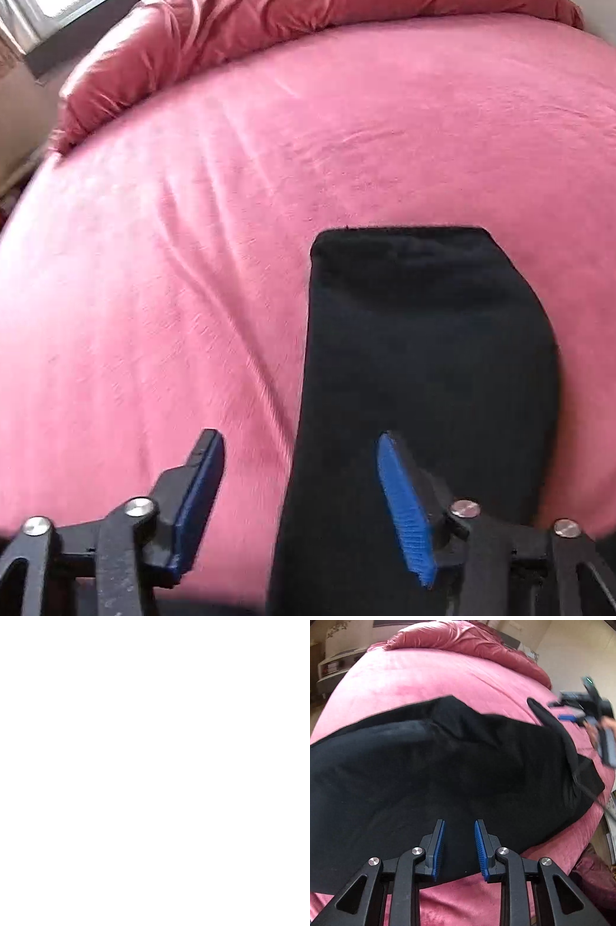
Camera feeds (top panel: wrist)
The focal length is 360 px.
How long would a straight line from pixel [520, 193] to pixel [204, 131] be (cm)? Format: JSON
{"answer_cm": 39.2}

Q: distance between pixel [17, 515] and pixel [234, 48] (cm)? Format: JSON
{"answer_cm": 93.3}

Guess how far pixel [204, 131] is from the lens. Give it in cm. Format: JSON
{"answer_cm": 44.0}

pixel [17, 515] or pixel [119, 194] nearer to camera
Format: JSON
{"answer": "pixel [17, 515]"}

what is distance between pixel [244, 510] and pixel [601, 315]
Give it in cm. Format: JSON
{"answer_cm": 23.5}

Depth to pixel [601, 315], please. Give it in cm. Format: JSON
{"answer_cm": 16.8}

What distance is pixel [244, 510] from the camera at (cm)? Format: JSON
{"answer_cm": 16.1}

